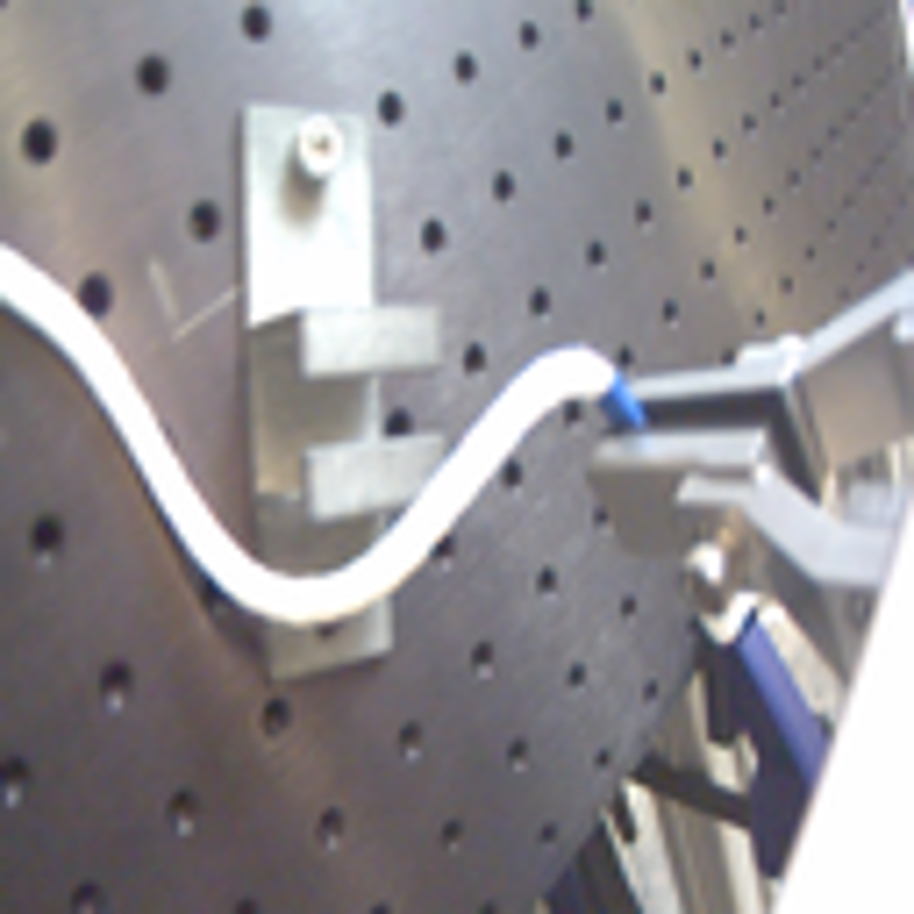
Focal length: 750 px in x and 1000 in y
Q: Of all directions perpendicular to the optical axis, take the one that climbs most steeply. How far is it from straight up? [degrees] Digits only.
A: 53
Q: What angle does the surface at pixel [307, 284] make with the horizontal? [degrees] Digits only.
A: 1
